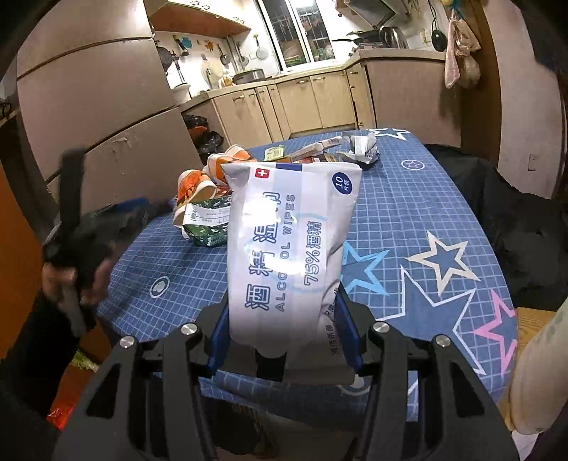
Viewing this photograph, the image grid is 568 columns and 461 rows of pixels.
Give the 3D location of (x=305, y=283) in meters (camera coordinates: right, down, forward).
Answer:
(0.009, 0.022, 0.094)

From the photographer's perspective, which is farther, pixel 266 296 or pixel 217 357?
pixel 266 296

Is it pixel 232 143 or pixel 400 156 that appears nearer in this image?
pixel 400 156

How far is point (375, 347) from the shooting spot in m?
0.067

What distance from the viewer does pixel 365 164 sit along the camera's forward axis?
1.125 ft

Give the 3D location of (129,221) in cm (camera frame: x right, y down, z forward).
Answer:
(-15.9, -1.3, 17.8)

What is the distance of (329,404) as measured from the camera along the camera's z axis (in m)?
0.109

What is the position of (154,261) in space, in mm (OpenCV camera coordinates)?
(-213, 44, 304)

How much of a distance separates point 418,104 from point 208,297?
1.163 metres

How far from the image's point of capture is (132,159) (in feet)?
1.680

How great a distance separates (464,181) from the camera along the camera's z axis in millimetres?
559

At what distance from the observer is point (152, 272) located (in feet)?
0.927

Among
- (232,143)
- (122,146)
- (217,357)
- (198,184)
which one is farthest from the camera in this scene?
(232,143)

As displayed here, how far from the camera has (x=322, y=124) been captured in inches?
91.84

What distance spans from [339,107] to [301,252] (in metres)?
2.577

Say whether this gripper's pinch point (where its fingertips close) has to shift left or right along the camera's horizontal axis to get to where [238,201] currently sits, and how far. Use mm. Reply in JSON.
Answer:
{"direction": "left", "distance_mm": 24}

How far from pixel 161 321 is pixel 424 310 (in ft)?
0.865

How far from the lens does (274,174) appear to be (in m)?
0.107

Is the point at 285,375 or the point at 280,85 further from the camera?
the point at 280,85

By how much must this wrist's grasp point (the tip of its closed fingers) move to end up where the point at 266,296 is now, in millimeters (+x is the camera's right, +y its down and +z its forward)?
(-10, -9, -37)

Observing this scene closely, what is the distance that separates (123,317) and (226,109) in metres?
1.255

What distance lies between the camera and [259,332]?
9.2cm

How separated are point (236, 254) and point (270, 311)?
0.098ft

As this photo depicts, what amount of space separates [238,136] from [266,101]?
0.789 meters

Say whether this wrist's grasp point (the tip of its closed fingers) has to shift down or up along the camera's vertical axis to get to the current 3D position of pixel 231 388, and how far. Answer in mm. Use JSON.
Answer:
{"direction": "down", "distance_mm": 83}

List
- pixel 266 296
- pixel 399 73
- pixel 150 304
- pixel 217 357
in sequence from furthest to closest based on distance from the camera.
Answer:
pixel 399 73, pixel 150 304, pixel 266 296, pixel 217 357

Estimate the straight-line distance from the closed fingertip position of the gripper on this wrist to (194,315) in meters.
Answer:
0.130
